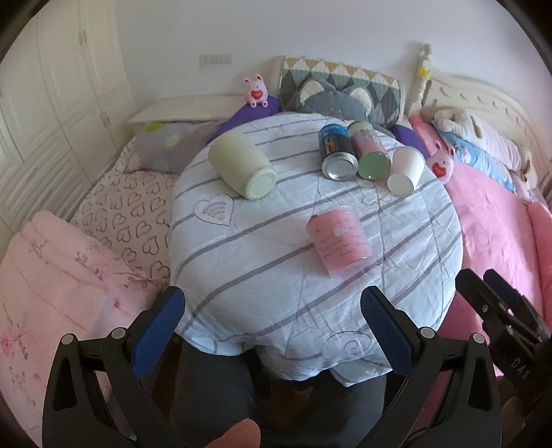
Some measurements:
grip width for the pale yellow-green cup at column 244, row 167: 7.0 cm
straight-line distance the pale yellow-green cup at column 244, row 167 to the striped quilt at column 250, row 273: 14.4 cm
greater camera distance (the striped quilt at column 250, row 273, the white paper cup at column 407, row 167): the white paper cup
